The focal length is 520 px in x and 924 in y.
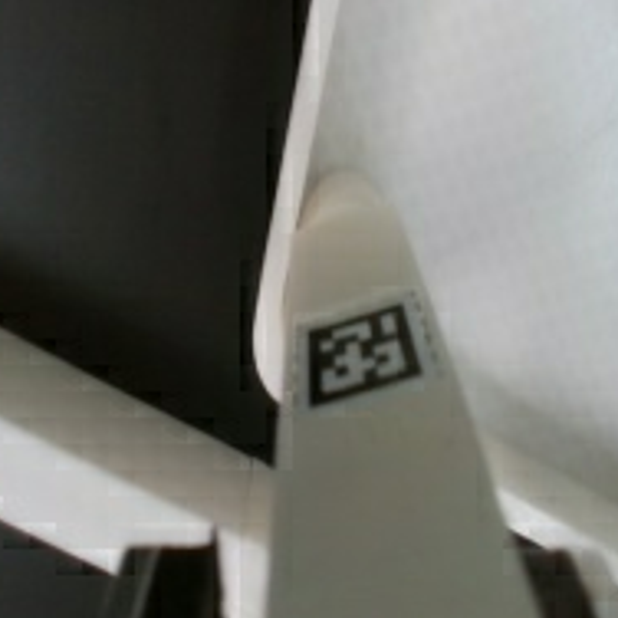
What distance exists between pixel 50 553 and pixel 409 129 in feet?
0.528

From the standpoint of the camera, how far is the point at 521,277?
18.1 cm

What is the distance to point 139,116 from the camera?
0.557ft

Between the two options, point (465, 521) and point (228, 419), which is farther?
point (228, 419)

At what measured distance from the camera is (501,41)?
164 mm

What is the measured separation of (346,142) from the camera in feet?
0.559

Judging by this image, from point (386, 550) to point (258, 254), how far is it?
0.384ft

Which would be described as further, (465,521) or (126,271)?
(126,271)

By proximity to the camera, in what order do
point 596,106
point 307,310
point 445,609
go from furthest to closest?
point 596,106 → point 307,310 → point 445,609

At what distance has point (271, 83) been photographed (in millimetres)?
168

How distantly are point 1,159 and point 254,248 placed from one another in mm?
83

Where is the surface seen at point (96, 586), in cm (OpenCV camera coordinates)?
(-8.3, 6.1, 20.6)

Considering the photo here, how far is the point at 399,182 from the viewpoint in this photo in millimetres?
173

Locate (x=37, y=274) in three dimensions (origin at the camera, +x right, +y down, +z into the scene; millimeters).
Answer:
(-92, -7, 180)

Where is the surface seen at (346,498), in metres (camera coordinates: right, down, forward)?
(0.006, 0.016, 0.076)

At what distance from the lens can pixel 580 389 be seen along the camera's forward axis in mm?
190

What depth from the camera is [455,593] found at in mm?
64

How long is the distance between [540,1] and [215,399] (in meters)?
0.133

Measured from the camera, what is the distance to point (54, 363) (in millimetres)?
184

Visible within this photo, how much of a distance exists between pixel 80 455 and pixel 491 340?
0.140m

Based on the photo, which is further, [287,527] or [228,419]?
[228,419]

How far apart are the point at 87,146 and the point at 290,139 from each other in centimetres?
7.4

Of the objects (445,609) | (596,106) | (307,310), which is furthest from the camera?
(596,106)
